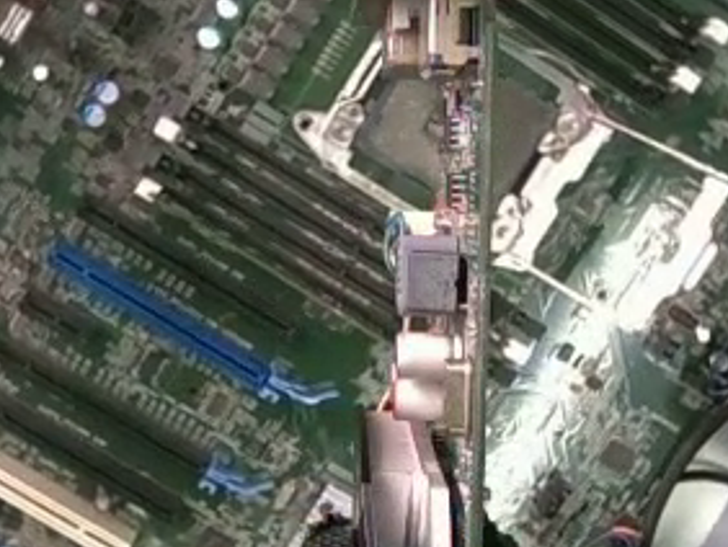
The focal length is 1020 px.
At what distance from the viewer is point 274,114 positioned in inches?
14.57

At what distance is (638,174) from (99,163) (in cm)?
19.9

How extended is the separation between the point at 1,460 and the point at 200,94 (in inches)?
6.03

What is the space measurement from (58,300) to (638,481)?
230mm

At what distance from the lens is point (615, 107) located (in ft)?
1.22

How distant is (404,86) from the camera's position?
36.8 cm

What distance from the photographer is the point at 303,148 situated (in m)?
0.37

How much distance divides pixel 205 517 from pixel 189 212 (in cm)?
11.6

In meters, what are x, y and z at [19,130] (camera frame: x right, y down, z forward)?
(-0.125, -0.052, 0.368)

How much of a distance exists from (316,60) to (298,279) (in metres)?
0.08

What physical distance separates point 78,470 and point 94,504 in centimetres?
1.4

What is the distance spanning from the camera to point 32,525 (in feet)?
1.26

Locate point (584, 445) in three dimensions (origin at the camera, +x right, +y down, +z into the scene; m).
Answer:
(0.084, 0.065, 0.390)

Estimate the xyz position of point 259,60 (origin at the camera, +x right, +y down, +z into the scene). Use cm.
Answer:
(-3.7, -7.6, 36.3)

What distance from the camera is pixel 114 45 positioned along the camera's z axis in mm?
364

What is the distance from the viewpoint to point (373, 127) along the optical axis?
1.215ft

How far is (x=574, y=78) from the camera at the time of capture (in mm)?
369

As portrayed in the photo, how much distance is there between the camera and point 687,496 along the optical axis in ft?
1.33
